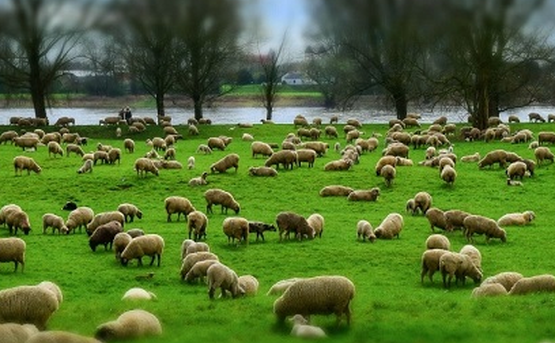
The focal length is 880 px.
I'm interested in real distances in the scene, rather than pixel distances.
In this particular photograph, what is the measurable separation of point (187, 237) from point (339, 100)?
51.0 metres

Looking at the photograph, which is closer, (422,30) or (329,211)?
(329,211)

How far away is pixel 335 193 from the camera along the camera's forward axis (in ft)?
102

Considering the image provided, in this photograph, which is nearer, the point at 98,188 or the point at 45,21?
the point at 98,188

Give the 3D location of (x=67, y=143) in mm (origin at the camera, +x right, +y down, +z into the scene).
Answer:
(-10751, -1431, 44742)

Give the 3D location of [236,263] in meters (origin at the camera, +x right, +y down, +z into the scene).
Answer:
(-0.98, 2.16, 20.73)

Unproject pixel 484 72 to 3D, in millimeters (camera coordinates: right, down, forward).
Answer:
(11236, -5343, 48673)

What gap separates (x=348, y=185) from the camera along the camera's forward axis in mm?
32923

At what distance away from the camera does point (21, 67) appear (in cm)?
5967

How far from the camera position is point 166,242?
22893 millimetres

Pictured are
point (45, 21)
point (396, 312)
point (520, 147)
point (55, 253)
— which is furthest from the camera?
point (45, 21)

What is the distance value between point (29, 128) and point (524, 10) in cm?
3007

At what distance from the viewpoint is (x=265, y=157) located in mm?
39956

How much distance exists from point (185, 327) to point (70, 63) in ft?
168

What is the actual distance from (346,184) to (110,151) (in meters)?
10.9

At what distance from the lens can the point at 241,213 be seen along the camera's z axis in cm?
2817

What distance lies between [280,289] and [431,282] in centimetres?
387

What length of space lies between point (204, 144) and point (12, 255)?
77.1ft

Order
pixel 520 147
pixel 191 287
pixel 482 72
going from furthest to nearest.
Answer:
1. pixel 482 72
2. pixel 520 147
3. pixel 191 287

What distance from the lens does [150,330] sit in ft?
39.7

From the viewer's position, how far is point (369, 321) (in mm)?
13580

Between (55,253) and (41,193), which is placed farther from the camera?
(41,193)

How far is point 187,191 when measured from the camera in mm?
31322
